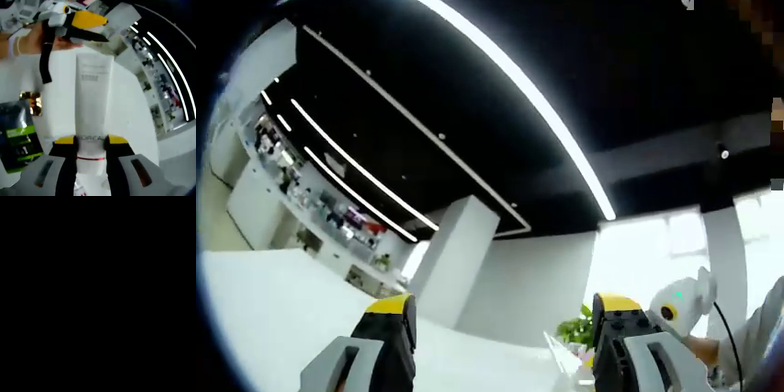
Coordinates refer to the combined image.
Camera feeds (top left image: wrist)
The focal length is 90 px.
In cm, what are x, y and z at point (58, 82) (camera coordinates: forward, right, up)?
(24.4, -12.1, 4.7)

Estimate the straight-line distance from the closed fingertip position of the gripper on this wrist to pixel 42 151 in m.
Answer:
0.14

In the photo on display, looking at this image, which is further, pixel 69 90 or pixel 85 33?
pixel 69 90

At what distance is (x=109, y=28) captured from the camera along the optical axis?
313.3 cm

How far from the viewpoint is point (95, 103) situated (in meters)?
0.09

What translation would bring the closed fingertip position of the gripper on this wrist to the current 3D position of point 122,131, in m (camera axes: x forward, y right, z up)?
(0.222, 0.106, -0.092)

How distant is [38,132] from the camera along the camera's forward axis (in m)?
0.15

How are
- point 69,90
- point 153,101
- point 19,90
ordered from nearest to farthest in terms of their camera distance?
point 19,90, point 69,90, point 153,101

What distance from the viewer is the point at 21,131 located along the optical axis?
0.12 m

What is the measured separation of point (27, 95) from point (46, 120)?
0.264 feet

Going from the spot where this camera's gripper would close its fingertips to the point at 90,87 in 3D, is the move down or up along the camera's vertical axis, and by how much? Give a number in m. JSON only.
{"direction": "up", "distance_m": 0.066}

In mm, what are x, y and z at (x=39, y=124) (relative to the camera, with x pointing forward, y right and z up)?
(161, -133, -61)

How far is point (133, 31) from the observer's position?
3472 mm

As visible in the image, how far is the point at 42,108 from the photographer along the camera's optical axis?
0.596 feet

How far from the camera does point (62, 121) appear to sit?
20.4 centimetres

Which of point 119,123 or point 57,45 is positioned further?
point 119,123

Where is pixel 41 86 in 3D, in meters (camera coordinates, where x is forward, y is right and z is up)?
(0.201, -0.154, 0.032)

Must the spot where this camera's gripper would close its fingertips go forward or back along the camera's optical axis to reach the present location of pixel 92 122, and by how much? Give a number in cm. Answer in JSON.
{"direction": "back", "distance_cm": 3.4}

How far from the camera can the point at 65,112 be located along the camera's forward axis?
0.724ft

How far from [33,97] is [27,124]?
71 millimetres

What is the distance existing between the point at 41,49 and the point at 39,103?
133mm

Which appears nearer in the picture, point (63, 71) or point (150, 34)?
point (63, 71)

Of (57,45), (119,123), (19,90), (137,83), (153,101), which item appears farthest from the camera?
(153,101)

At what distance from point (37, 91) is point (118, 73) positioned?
528 mm

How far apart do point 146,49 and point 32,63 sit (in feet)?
18.01

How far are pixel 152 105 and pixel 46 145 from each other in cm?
235.3

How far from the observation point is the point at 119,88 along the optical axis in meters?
0.50
